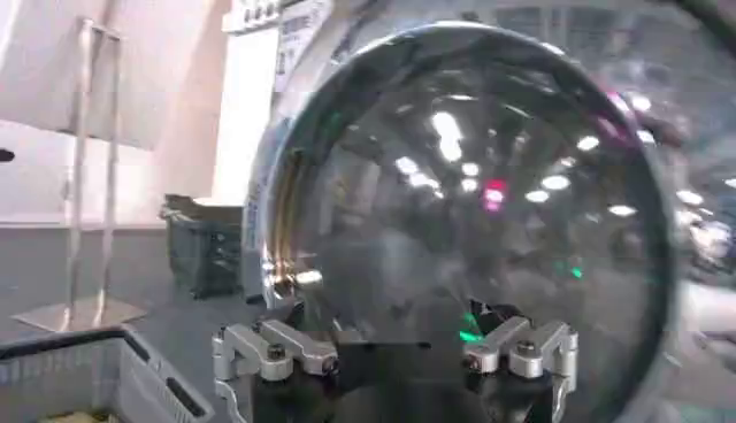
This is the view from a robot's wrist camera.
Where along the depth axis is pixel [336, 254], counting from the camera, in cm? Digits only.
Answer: 50.1
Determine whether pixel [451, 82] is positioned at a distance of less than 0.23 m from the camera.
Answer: no
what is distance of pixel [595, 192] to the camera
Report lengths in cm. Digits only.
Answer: 31.9
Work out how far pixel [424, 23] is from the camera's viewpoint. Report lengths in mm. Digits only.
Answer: 395
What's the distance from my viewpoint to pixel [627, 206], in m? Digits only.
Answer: 0.299
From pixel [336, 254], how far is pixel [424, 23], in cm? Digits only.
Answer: 29.0
